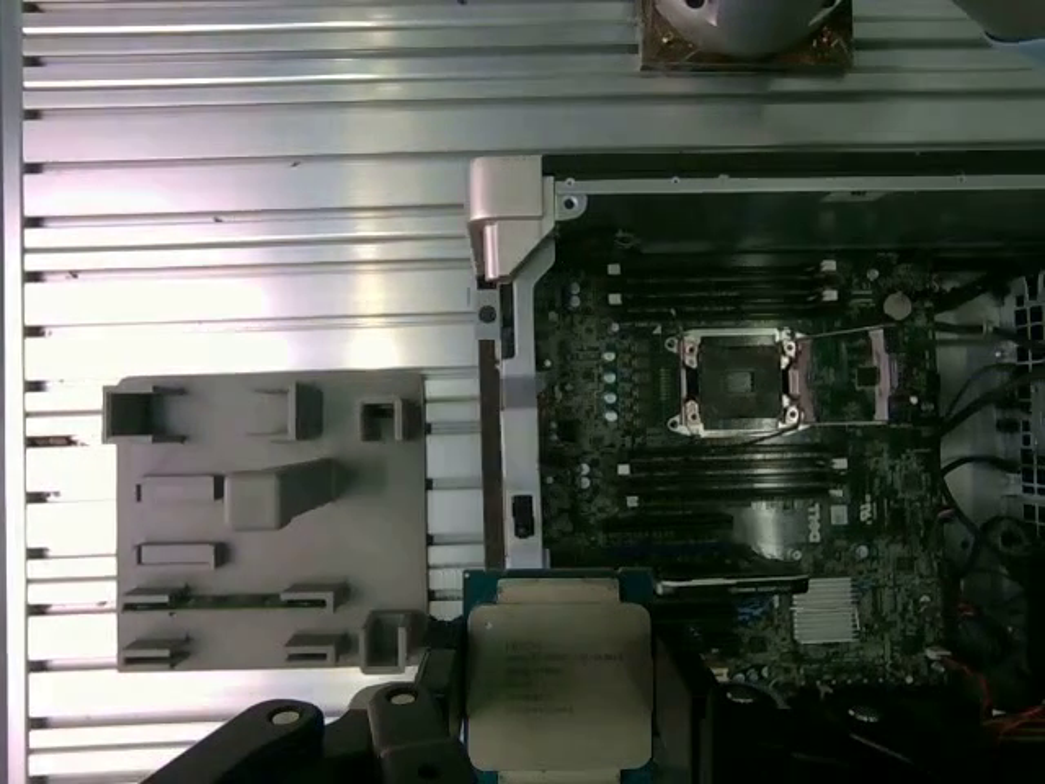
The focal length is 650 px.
true width of the grey fixture plate at (270, 523) (inches):
8.5
further back: the cpu at (554, 668) or the grey fixture plate at (270, 523):
grey fixture plate
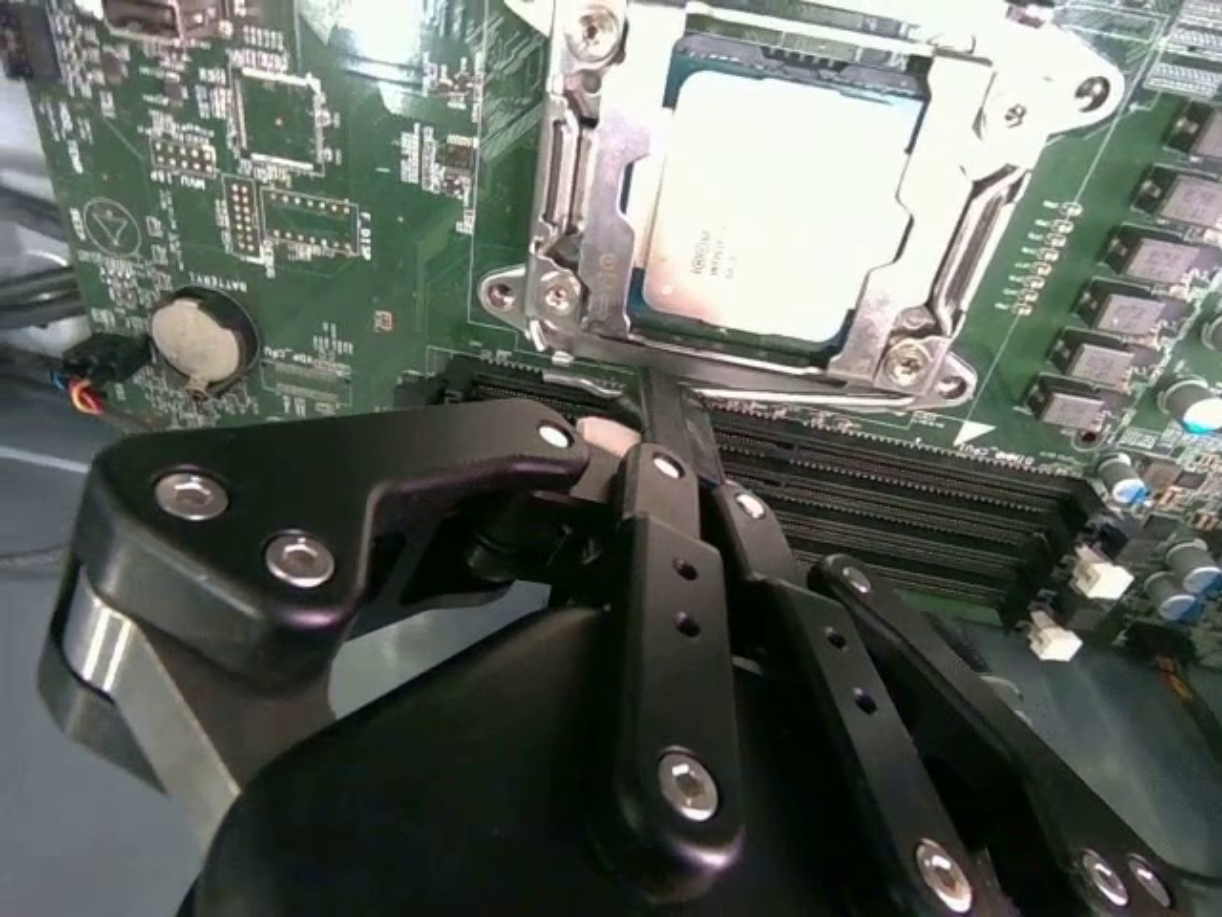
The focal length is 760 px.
true width of the cpu at (776, 207) (inches):
1.7
further back: the coin battery at (203, 339) or the cpu at (776, 207):
coin battery
